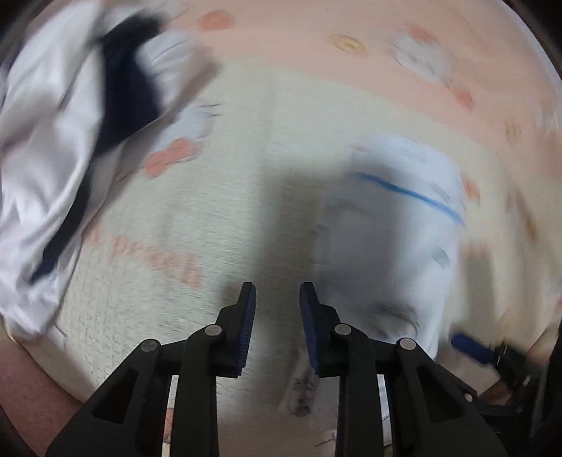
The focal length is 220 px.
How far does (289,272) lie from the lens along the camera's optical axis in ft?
0.60

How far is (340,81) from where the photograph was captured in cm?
28.3

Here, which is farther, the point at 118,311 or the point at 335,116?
the point at 335,116

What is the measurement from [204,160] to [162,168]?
4.8 centimetres

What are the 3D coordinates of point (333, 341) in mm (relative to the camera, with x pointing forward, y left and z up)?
(76, -21, -42)

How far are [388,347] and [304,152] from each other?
0.21m

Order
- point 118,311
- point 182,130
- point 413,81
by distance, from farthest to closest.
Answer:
point 413,81 → point 182,130 → point 118,311

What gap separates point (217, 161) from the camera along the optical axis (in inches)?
8.32

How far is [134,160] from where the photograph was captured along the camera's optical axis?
0.20 metres

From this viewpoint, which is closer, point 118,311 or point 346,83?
point 118,311

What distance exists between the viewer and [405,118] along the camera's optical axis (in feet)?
0.92

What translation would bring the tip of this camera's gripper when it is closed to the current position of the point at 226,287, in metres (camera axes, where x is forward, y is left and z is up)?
(0.043, 0.044, -0.010)

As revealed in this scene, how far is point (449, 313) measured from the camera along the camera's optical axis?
190 mm

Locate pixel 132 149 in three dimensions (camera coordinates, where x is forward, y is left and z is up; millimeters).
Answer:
(205, 179, 103)

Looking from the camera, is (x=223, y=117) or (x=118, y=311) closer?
(x=118, y=311)

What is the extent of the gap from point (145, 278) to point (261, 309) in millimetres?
108

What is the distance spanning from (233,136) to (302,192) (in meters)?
0.10

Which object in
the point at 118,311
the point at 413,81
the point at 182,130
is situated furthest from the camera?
the point at 413,81

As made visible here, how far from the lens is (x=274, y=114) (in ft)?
0.79

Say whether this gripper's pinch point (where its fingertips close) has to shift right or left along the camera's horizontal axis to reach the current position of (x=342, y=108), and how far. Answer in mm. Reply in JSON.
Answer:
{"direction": "right", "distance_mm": 89}

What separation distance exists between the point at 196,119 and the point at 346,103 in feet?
0.69

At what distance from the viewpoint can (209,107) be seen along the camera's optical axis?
236 millimetres

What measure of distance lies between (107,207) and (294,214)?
207 millimetres

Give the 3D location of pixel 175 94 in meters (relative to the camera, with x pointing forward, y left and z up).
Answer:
(0.206, 0.131, 0.174)

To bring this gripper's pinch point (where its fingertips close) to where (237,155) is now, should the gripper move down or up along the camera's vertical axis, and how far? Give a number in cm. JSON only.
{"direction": "up", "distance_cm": 11.8}

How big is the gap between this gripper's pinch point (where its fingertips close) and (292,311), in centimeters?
5.3

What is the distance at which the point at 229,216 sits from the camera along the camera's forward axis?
0.19m
